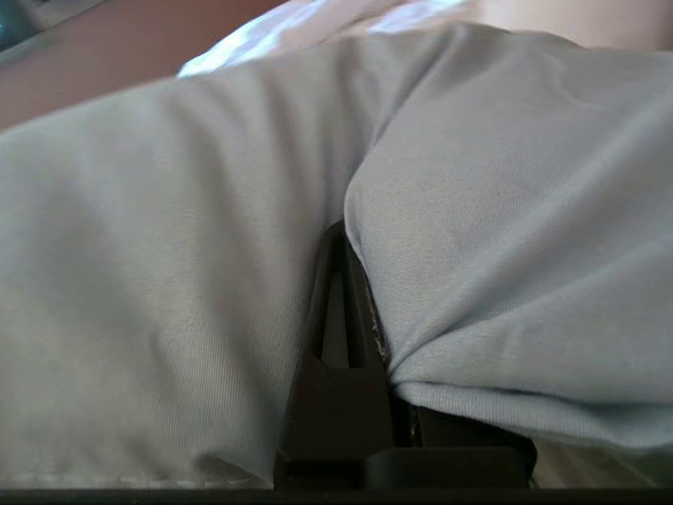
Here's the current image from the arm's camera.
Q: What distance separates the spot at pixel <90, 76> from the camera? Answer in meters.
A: 2.088
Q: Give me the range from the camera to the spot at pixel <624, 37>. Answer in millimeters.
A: 724
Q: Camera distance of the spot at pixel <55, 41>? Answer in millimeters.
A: 1977
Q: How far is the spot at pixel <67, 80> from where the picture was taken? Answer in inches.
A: 79.9
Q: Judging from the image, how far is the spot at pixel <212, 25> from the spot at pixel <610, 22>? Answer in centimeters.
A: 223.9
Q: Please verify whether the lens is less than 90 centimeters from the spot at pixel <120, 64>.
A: nope
